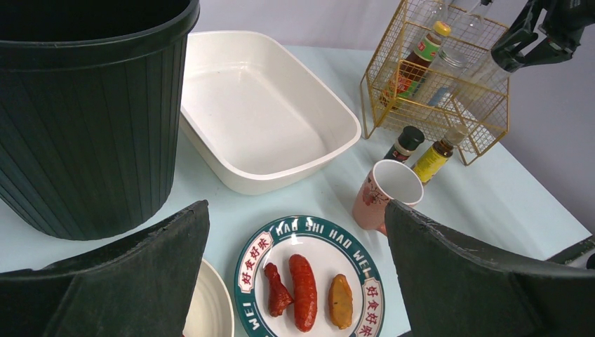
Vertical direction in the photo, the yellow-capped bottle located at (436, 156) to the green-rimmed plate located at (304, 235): down.
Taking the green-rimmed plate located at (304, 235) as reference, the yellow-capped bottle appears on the right side in the photo.
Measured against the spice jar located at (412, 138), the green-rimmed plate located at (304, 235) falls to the left in the image.
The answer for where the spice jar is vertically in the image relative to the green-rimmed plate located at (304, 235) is up.
